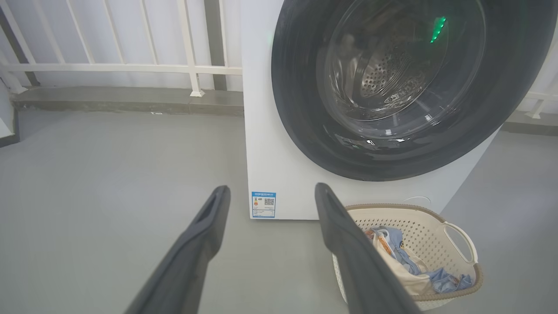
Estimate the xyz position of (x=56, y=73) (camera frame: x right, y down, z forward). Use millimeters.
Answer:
(-1385, -591, 1267)

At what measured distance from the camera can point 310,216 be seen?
2.087 ft

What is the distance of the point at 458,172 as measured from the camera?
21.82 inches

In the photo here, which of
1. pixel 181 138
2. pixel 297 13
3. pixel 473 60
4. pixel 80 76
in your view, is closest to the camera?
pixel 297 13

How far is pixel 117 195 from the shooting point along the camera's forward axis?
725 mm

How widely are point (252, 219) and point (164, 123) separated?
85.2 centimetres

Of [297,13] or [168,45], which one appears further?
[168,45]

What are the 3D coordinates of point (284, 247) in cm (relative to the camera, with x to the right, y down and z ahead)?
(1.7, 22.4, 60.2)

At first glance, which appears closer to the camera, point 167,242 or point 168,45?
point 167,242

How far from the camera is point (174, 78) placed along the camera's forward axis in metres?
1.329

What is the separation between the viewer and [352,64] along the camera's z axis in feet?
1.420

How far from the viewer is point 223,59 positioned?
1.191 meters

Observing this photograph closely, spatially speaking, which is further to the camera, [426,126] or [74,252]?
[74,252]

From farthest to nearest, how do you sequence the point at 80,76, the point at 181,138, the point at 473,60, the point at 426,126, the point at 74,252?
the point at 80,76 > the point at 181,138 > the point at 74,252 > the point at 426,126 > the point at 473,60

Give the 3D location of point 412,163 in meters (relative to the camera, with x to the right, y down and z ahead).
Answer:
(0.302, -0.011, 0.480)

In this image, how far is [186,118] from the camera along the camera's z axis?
1.226 m

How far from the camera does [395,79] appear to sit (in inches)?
17.95

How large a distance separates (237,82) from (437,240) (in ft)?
4.099

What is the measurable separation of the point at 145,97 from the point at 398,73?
1.342 metres

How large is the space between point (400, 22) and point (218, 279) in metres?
0.670

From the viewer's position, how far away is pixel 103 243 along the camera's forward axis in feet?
1.901

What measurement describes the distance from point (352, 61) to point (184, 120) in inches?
40.71

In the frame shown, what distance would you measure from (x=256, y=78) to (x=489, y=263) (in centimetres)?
80.8
